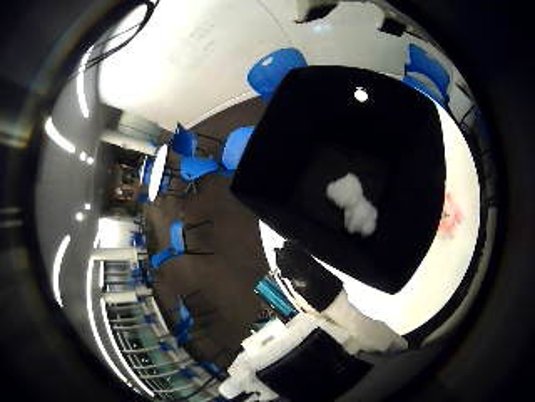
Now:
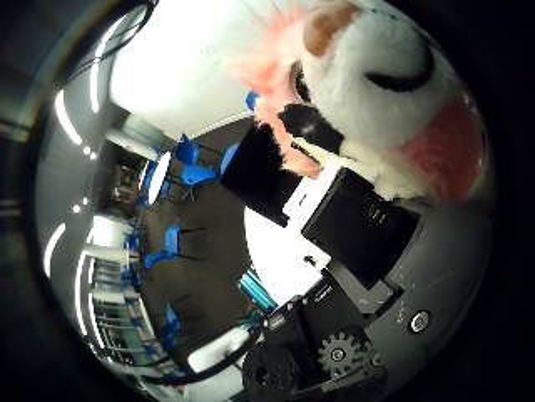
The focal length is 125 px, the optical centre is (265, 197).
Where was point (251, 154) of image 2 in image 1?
[274, 141]
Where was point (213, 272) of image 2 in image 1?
[223, 265]
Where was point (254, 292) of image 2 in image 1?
[273, 298]
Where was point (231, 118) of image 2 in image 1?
[231, 101]
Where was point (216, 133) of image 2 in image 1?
[215, 119]
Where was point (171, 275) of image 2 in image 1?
[180, 270]
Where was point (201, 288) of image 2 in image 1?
[212, 282]
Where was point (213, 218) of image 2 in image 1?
[218, 210]
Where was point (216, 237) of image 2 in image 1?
[223, 229]
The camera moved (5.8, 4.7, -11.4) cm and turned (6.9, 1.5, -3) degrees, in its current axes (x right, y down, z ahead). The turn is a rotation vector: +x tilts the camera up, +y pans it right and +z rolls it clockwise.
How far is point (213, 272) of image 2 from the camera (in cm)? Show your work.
In image 1: (223, 265)
Lens distortion: too large to triangulate
Estimated depth ≈ 161.1 cm
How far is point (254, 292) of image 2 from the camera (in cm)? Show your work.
In image 1: (273, 298)
Lens distortion: too large to triangulate
Estimated depth ≈ 51.6 cm
